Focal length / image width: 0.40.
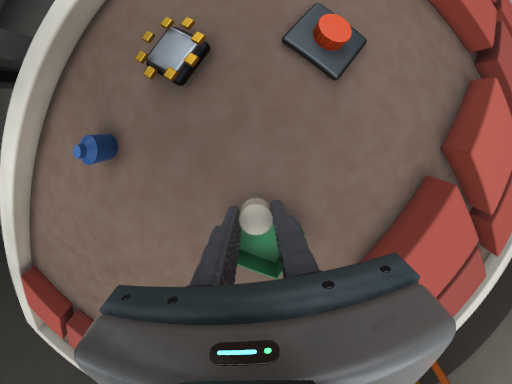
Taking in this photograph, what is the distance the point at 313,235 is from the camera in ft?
1.264

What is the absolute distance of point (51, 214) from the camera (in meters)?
0.385

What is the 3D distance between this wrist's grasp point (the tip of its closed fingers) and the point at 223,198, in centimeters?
17.0

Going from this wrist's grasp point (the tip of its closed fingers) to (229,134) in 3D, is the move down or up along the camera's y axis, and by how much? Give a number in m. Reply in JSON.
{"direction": "up", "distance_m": 0.119}

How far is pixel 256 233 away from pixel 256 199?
0.033 m

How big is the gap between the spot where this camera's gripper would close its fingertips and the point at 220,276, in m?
0.113

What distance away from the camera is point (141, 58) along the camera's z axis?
24.4 cm

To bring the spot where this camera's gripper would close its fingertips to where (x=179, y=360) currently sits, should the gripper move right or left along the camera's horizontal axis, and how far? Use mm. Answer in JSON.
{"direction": "left", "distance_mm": 21}

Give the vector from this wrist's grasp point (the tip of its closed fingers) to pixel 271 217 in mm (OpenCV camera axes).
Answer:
(14, 1, -16)

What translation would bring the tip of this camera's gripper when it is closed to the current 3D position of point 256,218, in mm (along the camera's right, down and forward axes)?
(0, 2, -16)

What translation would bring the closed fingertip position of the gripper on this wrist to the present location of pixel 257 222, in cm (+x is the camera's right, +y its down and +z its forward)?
(0.1, 0.6, -1.5)

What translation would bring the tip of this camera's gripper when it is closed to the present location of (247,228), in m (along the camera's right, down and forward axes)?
(-0.008, 0.012, -0.013)

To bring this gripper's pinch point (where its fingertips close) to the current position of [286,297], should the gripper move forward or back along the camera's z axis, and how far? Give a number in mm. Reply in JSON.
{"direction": "back", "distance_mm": 143}

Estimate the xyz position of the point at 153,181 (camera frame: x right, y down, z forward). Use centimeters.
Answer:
(-19.5, -2.0, 35.9)

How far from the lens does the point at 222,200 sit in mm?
367

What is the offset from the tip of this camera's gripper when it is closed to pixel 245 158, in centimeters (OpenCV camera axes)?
(-1.8, -7.9, 14.0)

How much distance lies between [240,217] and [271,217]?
2.9 centimetres

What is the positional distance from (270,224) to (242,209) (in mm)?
30

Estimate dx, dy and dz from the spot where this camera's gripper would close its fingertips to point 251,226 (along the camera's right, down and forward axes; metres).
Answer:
(-0.004, 0.010, -0.014)

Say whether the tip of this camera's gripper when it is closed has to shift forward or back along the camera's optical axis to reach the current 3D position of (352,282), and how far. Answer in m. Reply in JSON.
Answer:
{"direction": "back", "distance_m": 0.144}
